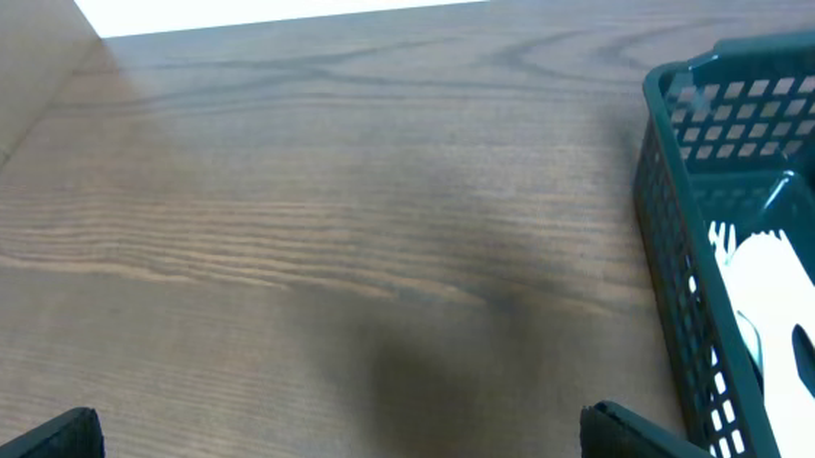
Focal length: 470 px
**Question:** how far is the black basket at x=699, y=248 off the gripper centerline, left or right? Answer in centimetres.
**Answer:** 15.3 cm right

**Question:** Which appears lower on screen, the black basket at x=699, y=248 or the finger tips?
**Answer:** the finger tips

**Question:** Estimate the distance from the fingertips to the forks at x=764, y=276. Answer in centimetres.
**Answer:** roughly 29.8 cm

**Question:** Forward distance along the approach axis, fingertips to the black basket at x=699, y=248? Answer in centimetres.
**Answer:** roughly 11.8 cm

